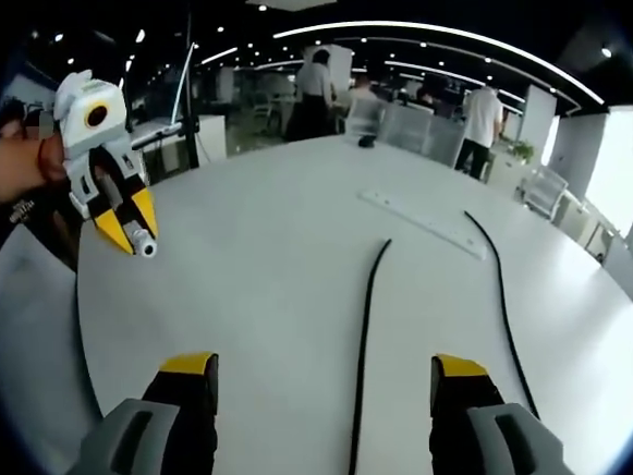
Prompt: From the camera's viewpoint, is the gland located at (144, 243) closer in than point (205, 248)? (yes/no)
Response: Yes

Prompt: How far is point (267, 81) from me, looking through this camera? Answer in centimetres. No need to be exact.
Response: Approximately 433cm.

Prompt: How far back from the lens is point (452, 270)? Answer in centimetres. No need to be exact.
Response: The depth is 33cm.

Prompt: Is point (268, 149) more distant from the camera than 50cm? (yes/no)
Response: Yes

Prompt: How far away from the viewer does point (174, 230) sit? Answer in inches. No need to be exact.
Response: Its depth is about 14in.

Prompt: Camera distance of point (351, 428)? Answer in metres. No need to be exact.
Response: Around 0.15m.

